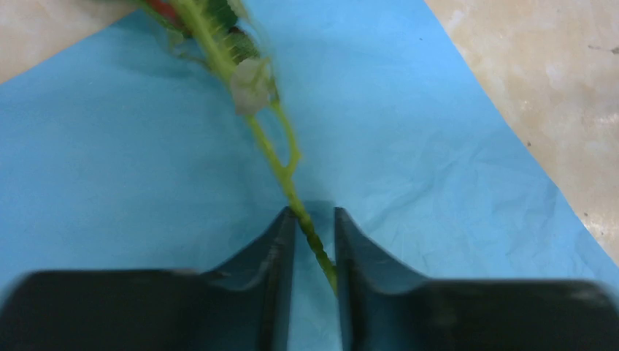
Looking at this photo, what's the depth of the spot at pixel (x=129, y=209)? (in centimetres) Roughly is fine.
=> 14 centimetres
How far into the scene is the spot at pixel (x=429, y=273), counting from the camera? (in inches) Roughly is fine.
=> 6 inches
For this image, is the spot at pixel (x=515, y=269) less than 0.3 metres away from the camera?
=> yep
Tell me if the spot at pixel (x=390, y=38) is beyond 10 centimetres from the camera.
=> yep
